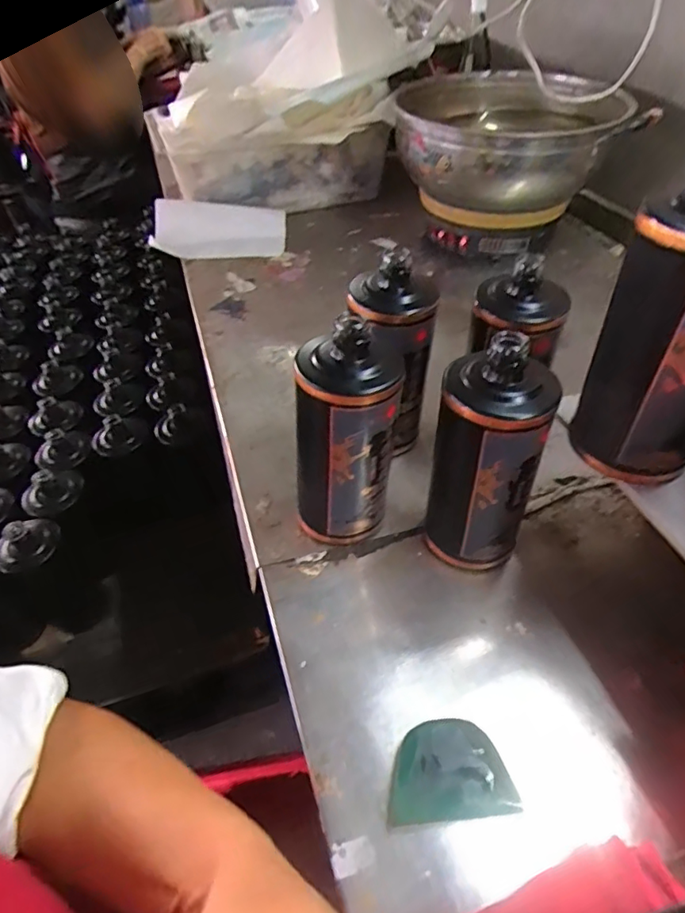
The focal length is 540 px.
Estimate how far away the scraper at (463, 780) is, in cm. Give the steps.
Edges: (387, 799), (521, 799)
Physical size ~ 8.4 cm
Apparent size = 521 - 387 = 134 px
Distance = focal length * physical size / apparent size = 540 * 8.4 / 134 = 33.9 cm
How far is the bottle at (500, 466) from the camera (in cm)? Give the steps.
Edges: (520, 332), (447, 563)
Physical size ~ 18.3 cm
Apparent size = sqrt((520 - 447)**2 + (563 - 332)**2) = 242 px
Distance = focal length * physical size / apparent size = 540 * 18.3 / 242 = 40.8 cm
